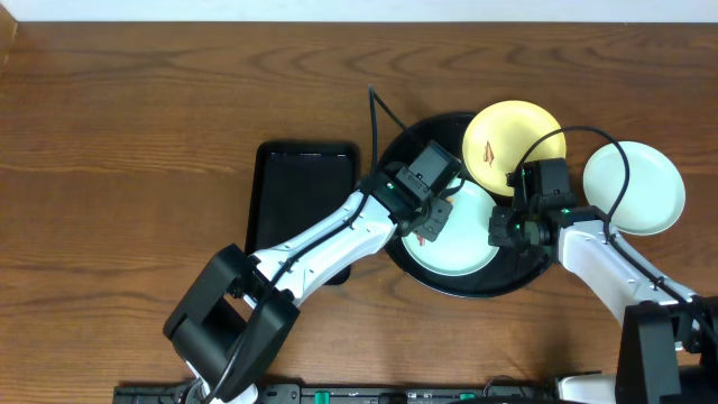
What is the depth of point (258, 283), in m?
0.467
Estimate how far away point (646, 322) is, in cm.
43.9
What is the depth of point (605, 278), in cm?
54.0
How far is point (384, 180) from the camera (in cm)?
62.1
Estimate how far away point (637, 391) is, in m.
0.452
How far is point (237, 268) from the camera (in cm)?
45.5
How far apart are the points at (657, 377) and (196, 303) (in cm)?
40.6
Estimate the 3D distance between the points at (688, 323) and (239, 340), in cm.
40.7
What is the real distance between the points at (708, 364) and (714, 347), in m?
0.019
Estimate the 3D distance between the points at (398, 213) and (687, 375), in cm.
31.3
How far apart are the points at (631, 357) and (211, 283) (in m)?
0.381
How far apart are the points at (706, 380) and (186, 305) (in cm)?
46.5
